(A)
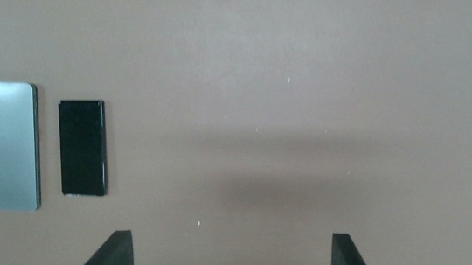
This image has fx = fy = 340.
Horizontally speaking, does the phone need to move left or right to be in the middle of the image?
right
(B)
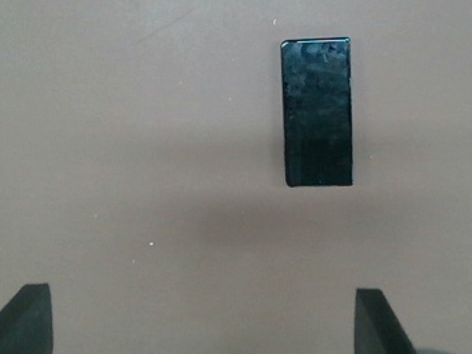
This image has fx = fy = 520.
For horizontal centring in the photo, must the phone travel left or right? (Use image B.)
left
